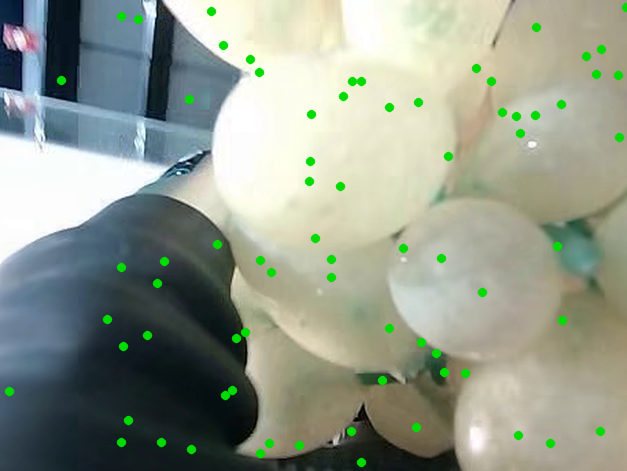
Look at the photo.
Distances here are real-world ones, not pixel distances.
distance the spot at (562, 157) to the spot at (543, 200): 0.3 inches.
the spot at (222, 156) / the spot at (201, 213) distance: 0.5 inches.
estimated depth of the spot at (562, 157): 3.0 inches.
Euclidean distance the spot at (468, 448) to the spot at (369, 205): 1.6 inches.
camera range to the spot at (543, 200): 3.1 inches.
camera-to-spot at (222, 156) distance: 3.0 inches.
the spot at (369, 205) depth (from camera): 2.8 inches.
